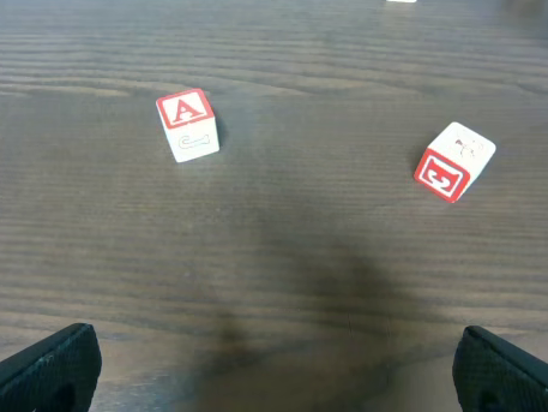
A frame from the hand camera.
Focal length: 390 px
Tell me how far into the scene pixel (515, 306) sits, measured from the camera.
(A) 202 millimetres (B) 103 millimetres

A

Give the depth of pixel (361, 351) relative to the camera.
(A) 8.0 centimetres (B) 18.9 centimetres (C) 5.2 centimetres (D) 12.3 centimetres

B

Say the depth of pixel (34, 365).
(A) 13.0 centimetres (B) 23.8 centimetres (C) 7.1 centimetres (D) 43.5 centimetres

C

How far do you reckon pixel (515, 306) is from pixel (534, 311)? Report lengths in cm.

1.0 centimetres

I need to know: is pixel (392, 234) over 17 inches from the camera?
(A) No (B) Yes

A

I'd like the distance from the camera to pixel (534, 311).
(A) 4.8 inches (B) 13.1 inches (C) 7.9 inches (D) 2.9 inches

C

